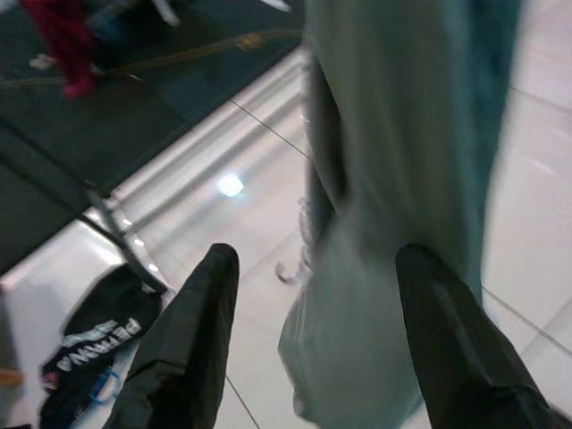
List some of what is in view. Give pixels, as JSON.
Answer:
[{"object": "hanging cloth", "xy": [393, 180]}]

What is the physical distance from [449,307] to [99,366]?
3.321 feet

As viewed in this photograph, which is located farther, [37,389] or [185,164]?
[185,164]

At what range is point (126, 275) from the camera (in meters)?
0.975

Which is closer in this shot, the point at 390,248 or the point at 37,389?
the point at 390,248

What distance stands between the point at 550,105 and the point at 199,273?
3.780 ft

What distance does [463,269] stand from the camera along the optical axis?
0.294 ft

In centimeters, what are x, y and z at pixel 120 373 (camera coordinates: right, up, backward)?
(-41.6, -39.3, -87.5)

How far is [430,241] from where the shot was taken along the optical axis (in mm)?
94

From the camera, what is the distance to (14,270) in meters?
1.139

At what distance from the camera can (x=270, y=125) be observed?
3.817 feet

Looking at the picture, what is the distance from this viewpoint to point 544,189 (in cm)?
84.0

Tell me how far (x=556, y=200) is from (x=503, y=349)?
951 mm

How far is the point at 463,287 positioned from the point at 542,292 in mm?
830

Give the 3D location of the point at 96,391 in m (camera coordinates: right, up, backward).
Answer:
(-0.466, -0.430, -0.861)

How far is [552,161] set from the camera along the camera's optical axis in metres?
0.868

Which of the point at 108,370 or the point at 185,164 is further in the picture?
the point at 185,164

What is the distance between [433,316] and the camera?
0.075m
